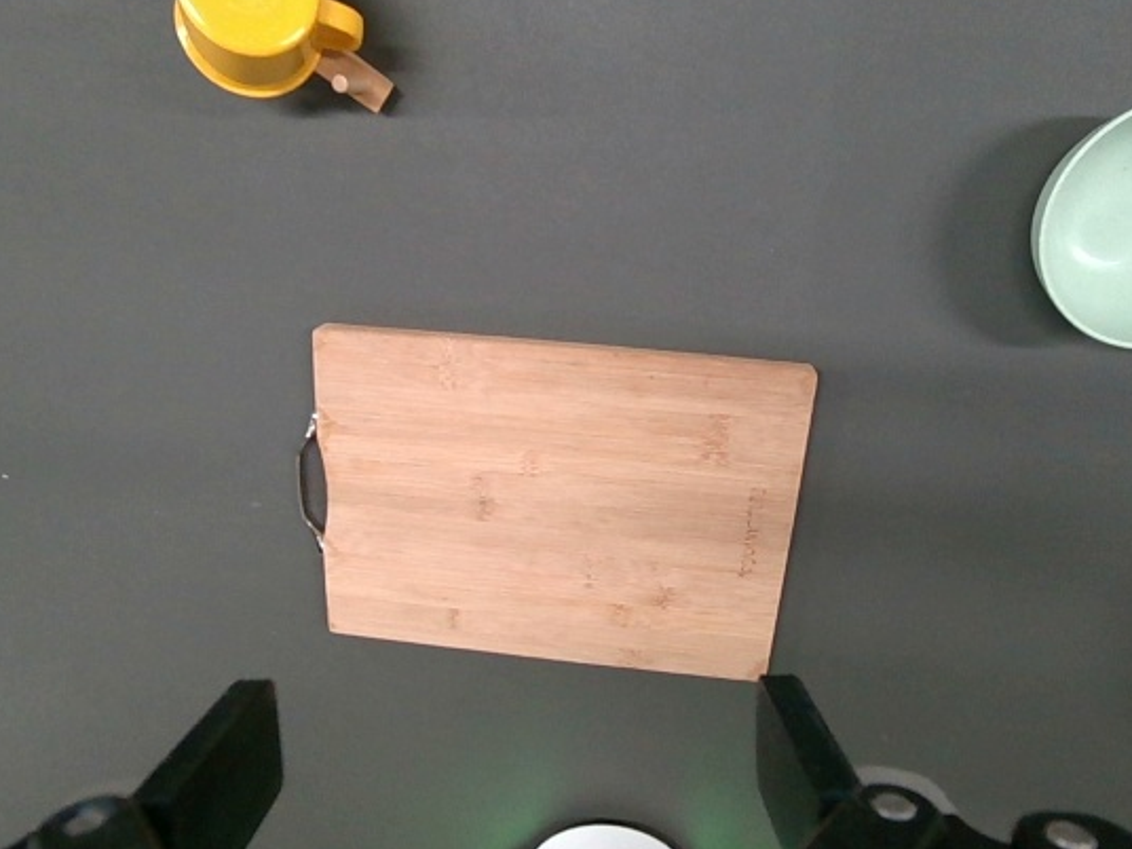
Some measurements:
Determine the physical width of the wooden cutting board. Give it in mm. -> The width across the wooden cutting board works out to 325 millimeters.
